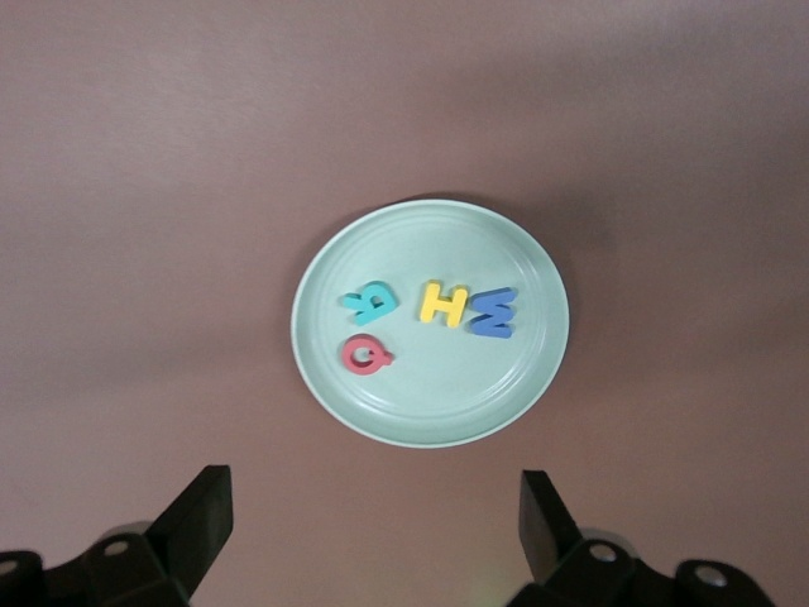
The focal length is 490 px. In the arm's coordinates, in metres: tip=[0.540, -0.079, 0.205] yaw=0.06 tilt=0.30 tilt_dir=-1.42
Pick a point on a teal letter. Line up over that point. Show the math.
Teal letter: at (369, 301)
Where the gripper would land: (384, 287)
Gap right in the image ≈ -0.011 m
Gap up in the image ≈ -0.011 m
Image right, in the arm's axes = (cos(yaw), sin(yaw)) = (cos(0.06), sin(0.06)) = (0.998, 0.060)
Image up, in the arm's axes = (-sin(yaw), cos(yaw)) = (-0.060, 0.998)
Move = gap right × image right + gap up × image up = -0.011 × (0.998, 0.060) + (-0.011) × (-0.060, 0.998) = (-0.010, -0.012) m
Target = tip + move = (0.540, -0.079) + (-0.010, -0.012) = (0.530, -0.091) m
Length of the move = √((-0.010)² + (-0.012)²) = 0.016 m
Lined up before moving (within 0.02 m)? 0.016 < 0.02, so yes
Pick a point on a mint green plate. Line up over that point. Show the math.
Mint green plate: at (431, 401)
Where the gripper would land: (384, 287)
Gap right in the image ≈ 0.035 m
Gap up in the image ≈ -0.103 m
Image right, in the arm's axes = (cos(yaw), sin(yaw)) = (cos(0.06), sin(0.06)) = (0.998, 0.060)
Image up, in the arm's axes = (-sin(yaw), cos(yaw)) = (-0.060, 0.998)
Move = gap right × image right + gap up × image up = 0.035 × (0.998, 0.060) + (-0.103) × (-0.060, 0.998) = (0.041, -0.101) m
Target = tip + move = (0.540, -0.079) + (0.041, -0.101) = (0.581, -0.180) m
Length of the move = √(0.041² + (-0.101)²) = 0.109 m
Lined up before moving (within 0.02 m)? 0.109 ≥ 0.02, so no
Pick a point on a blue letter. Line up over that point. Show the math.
Blue letter: at (493, 312)
Where the gripper would land: (384, 287)
Gap right in the image ≈ 0.081 m
Gap up in the image ≈ -0.024 m
Image right, in the arm's axes = (cos(yaw), sin(yaw)) = (cos(0.06), sin(0.06)) = (0.998, 0.060)
Image up, in the arm's axes = (-sin(yaw), cos(yaw)) = (-0.060, 0.998)
Move = gap right × image right + gap up × image up = 0.081 × (0.998, 0.060) + (-0.024) × (-0.060, 0.998) = (0.082, -0.019) m
Target = tip + move = (0.540, -0.079) + (0.082, -0.019) = (0.622, -0.098) m
Length of the move = √(0.082² + (-0.019)²) = 0.084 m
Lined up before moving (within 0.02 m)? 0.084 ≥ 0.02, so no
